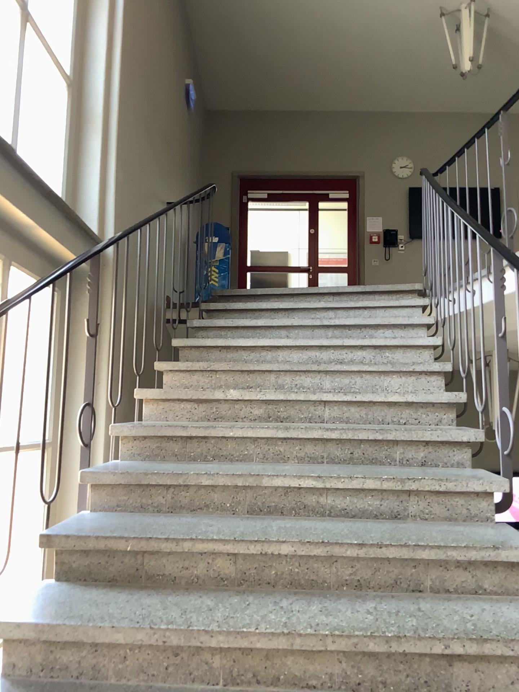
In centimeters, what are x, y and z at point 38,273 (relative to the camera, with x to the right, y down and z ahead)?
(-104, -31, 270)

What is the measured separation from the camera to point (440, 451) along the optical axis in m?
2.41

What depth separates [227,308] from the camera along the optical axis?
418 centimetres

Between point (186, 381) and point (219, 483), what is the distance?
1.06m

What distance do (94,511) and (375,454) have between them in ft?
3.83

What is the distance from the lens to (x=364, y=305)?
405 cm

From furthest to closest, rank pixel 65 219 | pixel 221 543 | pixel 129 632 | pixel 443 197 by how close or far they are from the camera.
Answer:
pixel 443 197
pixel 65 219
pixel 221 543
pixel 129 632

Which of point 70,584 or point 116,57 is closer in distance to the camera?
point 70,584

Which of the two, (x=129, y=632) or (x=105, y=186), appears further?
(x=105, y=186)

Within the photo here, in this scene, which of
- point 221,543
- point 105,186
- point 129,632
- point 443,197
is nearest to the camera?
point 129,632

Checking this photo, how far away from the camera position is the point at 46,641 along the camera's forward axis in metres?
1.56

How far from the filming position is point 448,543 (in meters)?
1.82

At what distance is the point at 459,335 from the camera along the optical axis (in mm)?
2695

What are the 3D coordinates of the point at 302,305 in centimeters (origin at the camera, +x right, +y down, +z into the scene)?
(32, -24, 416)

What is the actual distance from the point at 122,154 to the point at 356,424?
7.90 feet

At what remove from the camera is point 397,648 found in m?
1.48

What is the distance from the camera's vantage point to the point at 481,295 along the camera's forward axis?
8.37 feet

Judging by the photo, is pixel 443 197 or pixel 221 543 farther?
pixel 443 197

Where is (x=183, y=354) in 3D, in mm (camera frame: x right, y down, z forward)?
(-432, 90, 3330)

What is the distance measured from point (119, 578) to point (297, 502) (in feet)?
2.25

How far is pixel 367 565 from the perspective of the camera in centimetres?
181

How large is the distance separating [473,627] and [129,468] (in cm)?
134

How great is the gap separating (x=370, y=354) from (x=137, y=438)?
4.41 ft
